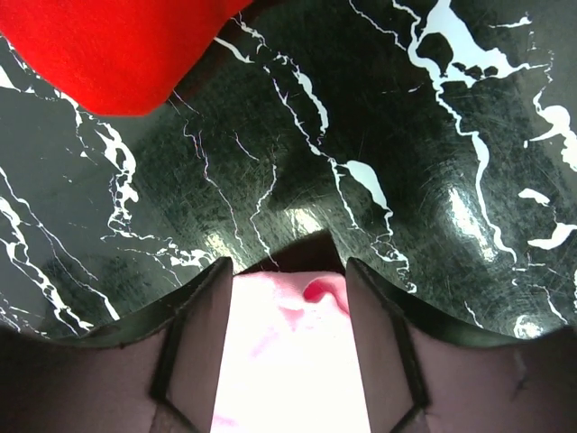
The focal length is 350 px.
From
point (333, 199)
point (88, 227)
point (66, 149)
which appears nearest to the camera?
point (333, 199)

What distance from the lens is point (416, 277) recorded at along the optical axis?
0.551 ft

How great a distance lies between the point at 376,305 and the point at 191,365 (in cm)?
5.1

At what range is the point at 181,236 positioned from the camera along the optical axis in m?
0.20

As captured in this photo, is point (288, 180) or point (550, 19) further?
point (288, 180)

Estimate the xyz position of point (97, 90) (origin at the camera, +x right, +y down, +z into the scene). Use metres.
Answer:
(-0.077, -0.051, 0.138)

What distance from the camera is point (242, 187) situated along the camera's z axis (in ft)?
0.56

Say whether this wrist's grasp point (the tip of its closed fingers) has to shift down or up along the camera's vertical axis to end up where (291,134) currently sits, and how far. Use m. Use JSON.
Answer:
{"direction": "up", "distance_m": 0.056}

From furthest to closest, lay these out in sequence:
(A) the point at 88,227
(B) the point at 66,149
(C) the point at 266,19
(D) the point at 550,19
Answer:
(A) the point at 88,227
(B) the point at 66,149
(C) the point at 266,19
(D) the point at 550,19

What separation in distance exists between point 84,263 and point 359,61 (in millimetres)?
206

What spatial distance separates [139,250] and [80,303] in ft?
0.27

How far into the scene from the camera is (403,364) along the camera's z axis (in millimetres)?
73

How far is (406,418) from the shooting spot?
0.07 m

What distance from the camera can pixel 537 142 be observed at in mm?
130

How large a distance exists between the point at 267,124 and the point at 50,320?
0.789 feet

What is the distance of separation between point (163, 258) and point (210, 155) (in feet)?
0.25

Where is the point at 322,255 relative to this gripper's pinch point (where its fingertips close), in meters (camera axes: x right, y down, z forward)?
(0.017, -0.002, 0.027)

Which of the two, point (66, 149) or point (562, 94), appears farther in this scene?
point (66, 149)

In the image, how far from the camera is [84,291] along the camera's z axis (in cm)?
24.1

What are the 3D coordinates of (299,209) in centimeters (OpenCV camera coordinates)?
(0.4, -0.5, 16.8)

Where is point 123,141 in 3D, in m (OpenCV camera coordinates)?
(-0.085, -0.040, 0.177)

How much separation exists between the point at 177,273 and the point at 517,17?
197mm

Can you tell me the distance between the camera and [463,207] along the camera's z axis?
0.15 m

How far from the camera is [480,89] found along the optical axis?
0.416ft

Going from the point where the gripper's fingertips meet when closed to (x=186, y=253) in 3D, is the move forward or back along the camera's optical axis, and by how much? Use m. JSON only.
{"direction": "forward", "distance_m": 0.050}

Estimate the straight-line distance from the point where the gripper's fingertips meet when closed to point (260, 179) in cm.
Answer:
4.4
